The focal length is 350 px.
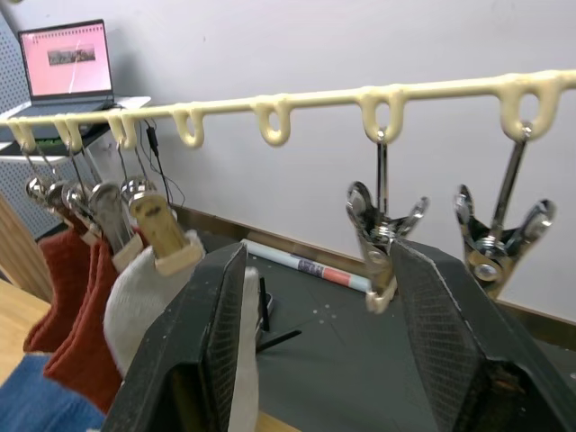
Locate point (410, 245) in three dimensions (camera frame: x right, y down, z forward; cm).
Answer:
(3.4, 0.9, 9.6)

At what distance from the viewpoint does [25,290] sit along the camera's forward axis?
1.464ft

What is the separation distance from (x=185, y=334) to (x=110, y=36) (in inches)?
53.09

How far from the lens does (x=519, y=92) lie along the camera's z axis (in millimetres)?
123

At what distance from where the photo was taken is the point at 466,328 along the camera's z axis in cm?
6.2

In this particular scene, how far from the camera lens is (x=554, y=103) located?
0.405 feet

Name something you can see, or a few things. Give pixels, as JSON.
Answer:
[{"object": "free grey metal clip", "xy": [382, 236]}]

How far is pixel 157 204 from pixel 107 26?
1229 millimetres

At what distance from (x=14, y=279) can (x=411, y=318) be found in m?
0.511

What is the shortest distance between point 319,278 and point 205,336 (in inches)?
47.17

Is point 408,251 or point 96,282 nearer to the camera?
point 408,251

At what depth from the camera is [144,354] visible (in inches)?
2.48

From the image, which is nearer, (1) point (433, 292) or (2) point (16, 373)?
(1) point (433, 292)

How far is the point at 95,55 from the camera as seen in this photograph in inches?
42.21

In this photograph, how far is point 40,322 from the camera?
0.652 feet

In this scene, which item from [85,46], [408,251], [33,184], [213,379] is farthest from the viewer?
[85,46]

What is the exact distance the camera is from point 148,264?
17.1cm

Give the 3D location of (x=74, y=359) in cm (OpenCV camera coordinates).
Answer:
(-11.1, 7.5, 18.0)
